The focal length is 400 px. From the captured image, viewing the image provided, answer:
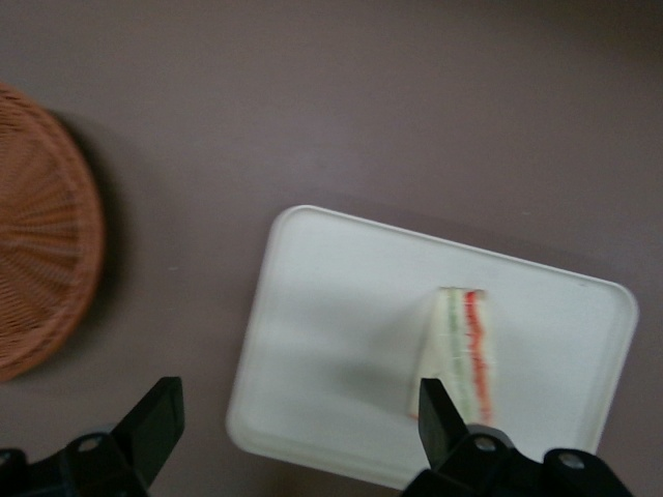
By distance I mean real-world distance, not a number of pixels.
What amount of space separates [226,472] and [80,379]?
185mm

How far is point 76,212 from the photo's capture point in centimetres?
39.8

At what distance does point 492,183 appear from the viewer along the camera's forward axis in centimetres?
40.0

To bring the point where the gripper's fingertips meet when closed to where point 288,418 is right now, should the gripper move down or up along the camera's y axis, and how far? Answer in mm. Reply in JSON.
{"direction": "down", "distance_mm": 121}

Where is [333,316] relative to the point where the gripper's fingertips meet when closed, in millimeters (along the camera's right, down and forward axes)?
(11, 11, 248)

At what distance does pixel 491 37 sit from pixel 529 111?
81mm

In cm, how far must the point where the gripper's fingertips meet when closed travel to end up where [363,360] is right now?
26.1

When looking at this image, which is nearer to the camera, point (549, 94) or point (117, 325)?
point (549, 94)

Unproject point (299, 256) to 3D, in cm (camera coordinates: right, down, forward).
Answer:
(-3.5, 0.2, 40.8)

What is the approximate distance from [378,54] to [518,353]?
0.333 metres

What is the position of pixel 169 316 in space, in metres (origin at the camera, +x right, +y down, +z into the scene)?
(-0.172, 0.065, 0.418)

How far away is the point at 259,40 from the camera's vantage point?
398 millimetres

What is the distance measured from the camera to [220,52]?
0.399 metres

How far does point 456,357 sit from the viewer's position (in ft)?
1.350

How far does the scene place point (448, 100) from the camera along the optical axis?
1.300 ft

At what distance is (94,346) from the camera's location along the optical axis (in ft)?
1.383

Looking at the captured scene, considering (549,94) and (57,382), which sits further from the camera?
(57,382)

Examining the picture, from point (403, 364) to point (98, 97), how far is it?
1.354 feet

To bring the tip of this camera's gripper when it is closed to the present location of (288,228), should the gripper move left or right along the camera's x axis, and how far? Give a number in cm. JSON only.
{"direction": "left", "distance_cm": 3.4}

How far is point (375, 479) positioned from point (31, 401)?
1.235ft

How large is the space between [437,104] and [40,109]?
36.6 centimetres

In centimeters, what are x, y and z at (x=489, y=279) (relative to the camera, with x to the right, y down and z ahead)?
(15.7, 2.5, 40.5)

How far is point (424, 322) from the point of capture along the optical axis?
16.15 inches

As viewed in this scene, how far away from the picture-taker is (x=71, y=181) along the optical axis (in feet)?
1.175
